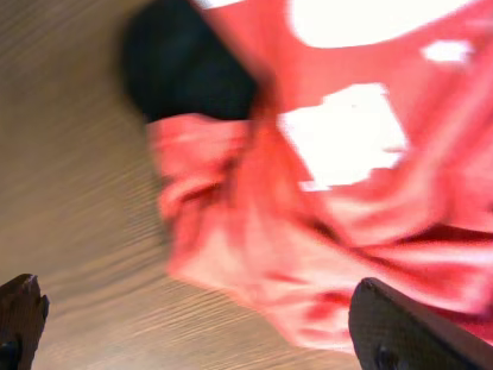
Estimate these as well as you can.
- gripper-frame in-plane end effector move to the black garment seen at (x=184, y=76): left by 1 cm / up by 2 cm
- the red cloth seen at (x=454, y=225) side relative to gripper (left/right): right
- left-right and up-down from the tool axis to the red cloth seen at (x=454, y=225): right by 12 cm / down by 3 cm
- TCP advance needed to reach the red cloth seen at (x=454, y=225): 8 cm
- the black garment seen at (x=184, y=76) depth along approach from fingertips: 14 cm
